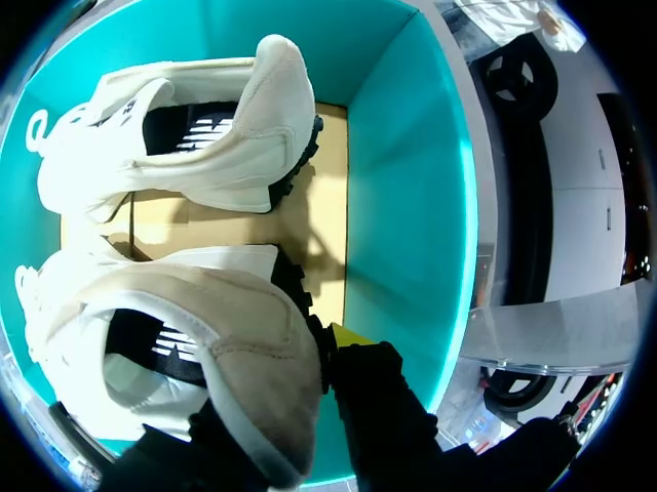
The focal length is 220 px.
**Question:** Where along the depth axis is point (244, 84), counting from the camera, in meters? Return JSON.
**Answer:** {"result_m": 0.106}

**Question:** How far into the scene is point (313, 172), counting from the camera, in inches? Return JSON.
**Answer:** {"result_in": 7.5}

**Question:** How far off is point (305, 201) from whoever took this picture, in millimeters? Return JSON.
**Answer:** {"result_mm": 192}

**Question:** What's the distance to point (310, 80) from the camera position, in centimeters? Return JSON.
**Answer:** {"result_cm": 14.9}

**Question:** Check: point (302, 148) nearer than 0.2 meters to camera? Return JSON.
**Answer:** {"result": true}

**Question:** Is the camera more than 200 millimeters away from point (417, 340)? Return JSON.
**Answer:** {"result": false}

